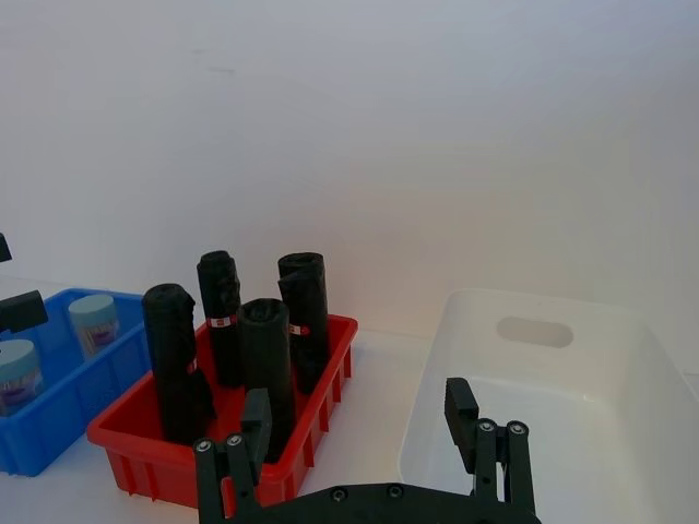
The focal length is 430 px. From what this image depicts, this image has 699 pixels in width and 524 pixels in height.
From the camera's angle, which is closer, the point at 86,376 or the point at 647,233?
the point at 86,376

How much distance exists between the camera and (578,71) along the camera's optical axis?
1.431 ft

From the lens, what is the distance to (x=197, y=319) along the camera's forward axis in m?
0.645

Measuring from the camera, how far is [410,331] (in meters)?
0.612

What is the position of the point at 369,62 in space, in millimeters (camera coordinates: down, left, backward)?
(-230, -25, -492)

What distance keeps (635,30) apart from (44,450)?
0.684 m

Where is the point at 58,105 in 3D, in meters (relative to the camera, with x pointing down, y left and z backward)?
(-0.234, 0.431, -0.634)

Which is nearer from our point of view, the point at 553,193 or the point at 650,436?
the point at 650,436

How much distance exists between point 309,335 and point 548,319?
0.259 m

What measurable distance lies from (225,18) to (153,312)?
0.378 meters

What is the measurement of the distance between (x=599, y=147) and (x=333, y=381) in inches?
14.93

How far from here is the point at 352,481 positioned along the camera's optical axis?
1.264 feet

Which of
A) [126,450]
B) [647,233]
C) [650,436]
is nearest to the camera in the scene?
[126,450]

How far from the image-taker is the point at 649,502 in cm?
34.2

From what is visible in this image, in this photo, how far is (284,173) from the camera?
57.5cm

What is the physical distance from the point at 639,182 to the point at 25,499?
0.667m

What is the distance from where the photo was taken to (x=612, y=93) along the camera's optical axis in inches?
17.11

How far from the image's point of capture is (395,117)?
0.507 metres

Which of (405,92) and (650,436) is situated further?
(405,92)

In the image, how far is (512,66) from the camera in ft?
1.481

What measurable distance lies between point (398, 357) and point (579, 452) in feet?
0.745

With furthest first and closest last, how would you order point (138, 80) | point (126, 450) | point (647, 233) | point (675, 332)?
point (138, 80) → point (675, 332) → point (647, 233) → point (126, 450)

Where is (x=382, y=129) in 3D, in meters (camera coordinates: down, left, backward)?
(-0.160, -0.042, -0.516)
